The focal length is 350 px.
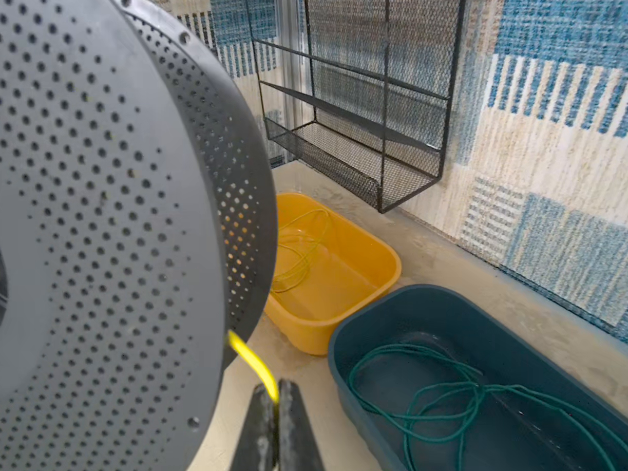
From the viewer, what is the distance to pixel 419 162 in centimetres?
55.2

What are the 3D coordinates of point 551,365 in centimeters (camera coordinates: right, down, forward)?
(19.7, 10.1, 32.4)

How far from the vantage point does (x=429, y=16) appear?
483 mm

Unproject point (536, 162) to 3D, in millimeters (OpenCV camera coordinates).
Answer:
(269, -86, 453)

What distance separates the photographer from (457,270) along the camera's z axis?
1.682ft

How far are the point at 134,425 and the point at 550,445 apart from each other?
1.207 feet

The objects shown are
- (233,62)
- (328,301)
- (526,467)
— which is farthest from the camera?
(233,62)

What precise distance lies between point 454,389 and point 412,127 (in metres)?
0.37

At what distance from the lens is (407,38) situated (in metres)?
0.52

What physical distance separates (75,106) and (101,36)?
0.054ft

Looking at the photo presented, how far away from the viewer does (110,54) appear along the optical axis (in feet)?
0.23

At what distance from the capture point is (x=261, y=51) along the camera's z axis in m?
0.71

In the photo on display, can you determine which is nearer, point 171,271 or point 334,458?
point 171,271

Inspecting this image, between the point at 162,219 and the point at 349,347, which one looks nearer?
the point at 162,219

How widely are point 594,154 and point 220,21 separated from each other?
612 mm

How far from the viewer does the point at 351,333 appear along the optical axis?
1.208 feet

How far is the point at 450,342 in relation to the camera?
40.4 cm

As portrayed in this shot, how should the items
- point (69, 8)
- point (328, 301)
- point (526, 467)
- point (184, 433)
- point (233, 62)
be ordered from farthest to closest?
point (233, 62) > point (328, 301) > point (526, 467) > point (184, 433) > point (69, 8)

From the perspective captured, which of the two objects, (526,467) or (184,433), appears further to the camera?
(526,467)

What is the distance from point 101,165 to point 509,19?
48.7 cm

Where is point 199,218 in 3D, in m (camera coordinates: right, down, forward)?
(-0.027, -0.004, 0.079)

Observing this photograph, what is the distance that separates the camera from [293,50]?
28.16 inches

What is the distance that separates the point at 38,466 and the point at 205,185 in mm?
101
